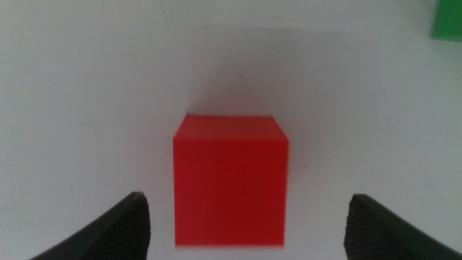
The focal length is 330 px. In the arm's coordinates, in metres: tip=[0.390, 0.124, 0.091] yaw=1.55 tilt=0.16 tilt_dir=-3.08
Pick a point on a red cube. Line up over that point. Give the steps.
Red cube: pixel (230, 180)
Where the gripper would land: (247, 187)
Error right in the image ≈ -0.007 m
Error up in the image ≈ 0.003 m
Image right, in the arm's axes = (cos(yaw), sin(yaw)) = (cos(1.55), sin(1.55)) = (0.021, 1.000)
Image up, in the arm's axes = (-sin(yaw), cos(yaw)) = (-1.000, 0.021)
Move = error right × image right + error up × image up = -0.007 × (0.021, 1.000) + 0.003 × (-1.000, 0.021) = (-0.003, -0.007) m
New position = tip + move = (0.390, 0.124) + (-0.003, -0.007) = (0.387, 0.117) m
Length of the move = √((-0.003)² + (-0.007)²) = 0.008 m
Already lined up (within 0.02 m)? 0.008 < 0.02, so yes
